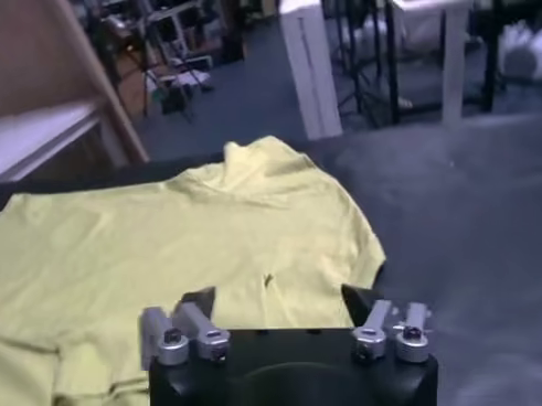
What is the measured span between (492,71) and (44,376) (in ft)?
7.629

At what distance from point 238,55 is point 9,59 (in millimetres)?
3767

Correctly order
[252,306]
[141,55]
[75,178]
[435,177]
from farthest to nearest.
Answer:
[141,55] > [75,178] > [435,177] > [252,306]

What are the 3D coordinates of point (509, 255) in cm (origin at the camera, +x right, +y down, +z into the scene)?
(19.4, 4.3, 29.7)

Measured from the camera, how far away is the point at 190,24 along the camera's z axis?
4.447 m

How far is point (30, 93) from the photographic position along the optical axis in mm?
1502

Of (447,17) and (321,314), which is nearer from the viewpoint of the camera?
(321,314)

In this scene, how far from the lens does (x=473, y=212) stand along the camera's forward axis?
348 millimetres

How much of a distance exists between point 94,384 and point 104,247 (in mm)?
192

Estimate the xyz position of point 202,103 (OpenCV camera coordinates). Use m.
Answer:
(-0.710, -1.030, 3.763)

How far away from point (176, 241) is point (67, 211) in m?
0.234

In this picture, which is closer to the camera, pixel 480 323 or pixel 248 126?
pixel 480 323

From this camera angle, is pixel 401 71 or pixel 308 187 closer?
pixel 308 187

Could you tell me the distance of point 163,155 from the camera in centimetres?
283.8

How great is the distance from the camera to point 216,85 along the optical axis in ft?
13.855

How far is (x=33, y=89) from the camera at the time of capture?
58.79 inches

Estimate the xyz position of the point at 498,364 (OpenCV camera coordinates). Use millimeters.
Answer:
(143, 102, 229)

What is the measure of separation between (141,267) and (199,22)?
4.812 meters

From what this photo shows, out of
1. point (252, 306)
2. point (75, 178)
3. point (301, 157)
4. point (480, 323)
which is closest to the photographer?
point (480, 323)

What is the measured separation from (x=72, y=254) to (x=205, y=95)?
3.766m

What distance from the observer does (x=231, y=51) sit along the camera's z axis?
15.913 feet

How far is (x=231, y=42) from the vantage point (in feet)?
15.699

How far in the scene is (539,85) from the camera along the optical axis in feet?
7.369
